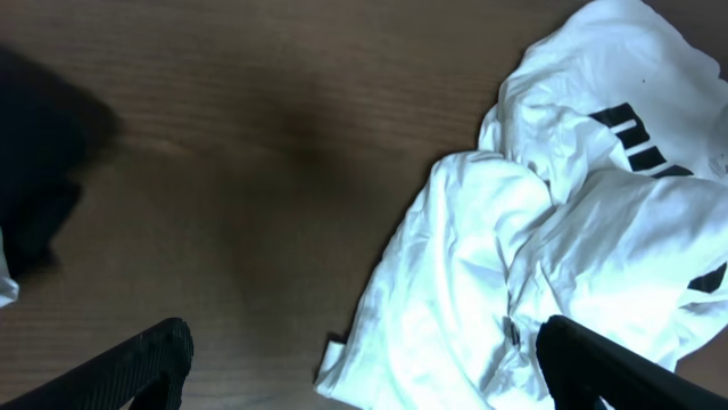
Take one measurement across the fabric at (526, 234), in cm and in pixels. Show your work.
Physical span ~ 24.7 cm
Edge pixels: (438, 163), (680, 357)
Span in the image = sqrt((680 - 438)**2 + (357 - 163)**2) = 310 px
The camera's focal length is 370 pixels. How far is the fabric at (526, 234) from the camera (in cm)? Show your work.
Depth = focal length * physical span / span in the image = 370 * 24.7 / 310 = 29.5 cm
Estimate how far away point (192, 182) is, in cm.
28.7
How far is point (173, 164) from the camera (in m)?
0.288
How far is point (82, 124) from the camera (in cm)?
28.1
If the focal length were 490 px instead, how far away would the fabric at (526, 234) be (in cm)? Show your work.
Depth = focal length * physical span / span in the image = 490 * 24.7 / 310 = 39.0 cm
